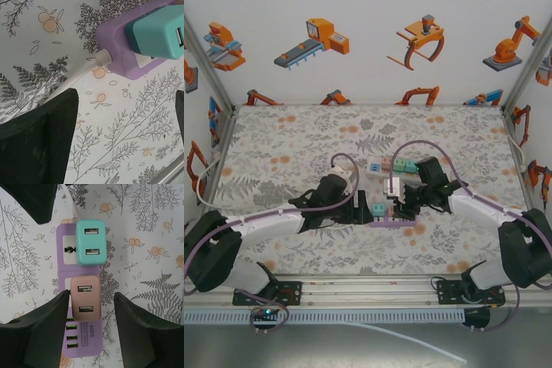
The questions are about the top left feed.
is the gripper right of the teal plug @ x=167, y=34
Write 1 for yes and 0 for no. 0
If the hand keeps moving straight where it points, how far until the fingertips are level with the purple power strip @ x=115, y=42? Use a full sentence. Along the gripper's pointing direction, the purple power strip @ x=115, y=42 lies ahead of the fingertips by 0.04 metres.
